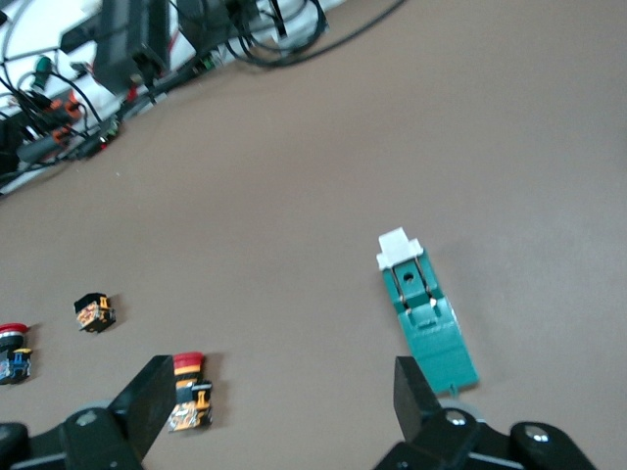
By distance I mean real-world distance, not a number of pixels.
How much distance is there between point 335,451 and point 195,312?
0.22 m

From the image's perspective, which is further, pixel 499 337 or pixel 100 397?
pixel 100 397

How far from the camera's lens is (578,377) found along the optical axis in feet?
0.94

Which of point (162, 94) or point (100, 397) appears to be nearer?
point (100, 397)

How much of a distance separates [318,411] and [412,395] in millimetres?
256

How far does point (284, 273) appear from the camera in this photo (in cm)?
41.6

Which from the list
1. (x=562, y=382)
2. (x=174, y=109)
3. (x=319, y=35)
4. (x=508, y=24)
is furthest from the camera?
(x=174, y=109)

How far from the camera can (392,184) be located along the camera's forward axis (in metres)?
0.40

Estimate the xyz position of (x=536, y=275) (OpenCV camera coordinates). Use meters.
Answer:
(0.187, 0.031, 0.320)

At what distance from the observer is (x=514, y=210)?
34.5cm

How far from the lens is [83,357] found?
489 mm

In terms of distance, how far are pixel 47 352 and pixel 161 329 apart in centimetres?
20.1

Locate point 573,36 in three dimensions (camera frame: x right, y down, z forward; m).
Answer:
(0.260, -0.205, 0.380)

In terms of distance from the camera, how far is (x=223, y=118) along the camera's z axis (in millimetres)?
540

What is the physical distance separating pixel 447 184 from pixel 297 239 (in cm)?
16.8

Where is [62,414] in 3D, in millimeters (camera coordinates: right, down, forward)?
(-318, 220, 471)

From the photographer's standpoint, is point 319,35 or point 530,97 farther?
point 319,35

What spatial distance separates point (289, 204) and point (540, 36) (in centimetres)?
32.1

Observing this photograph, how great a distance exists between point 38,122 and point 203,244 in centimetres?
47.2

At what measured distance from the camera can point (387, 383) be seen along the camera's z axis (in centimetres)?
33.7

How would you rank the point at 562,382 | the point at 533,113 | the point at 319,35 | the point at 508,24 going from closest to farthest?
the point at 562,382 < the point at 533,113 < the point at 508,24 < the point at 319,35

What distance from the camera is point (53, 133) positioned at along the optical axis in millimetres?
664

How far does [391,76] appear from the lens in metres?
0.45
